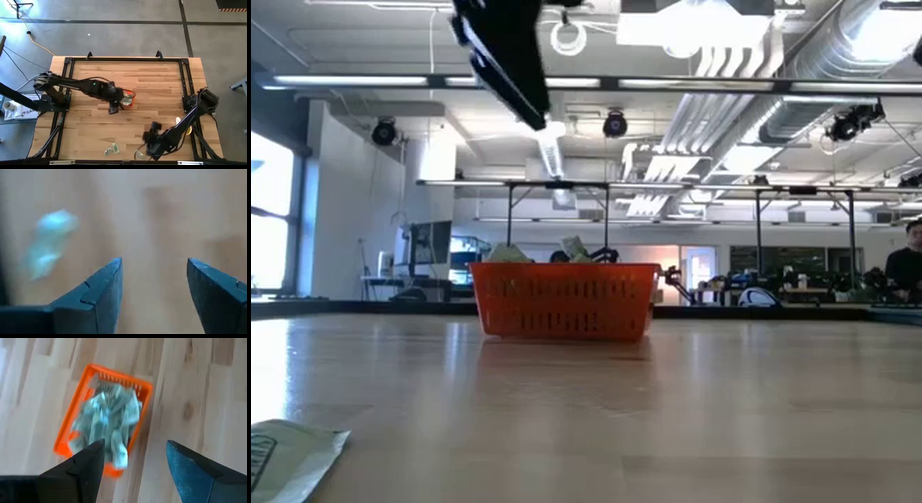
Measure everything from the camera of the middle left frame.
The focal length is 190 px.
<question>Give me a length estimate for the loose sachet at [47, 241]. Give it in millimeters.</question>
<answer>Probably 70 mm.</answer>
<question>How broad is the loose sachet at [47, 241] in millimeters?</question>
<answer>My estimate is 29 mm.</answer>
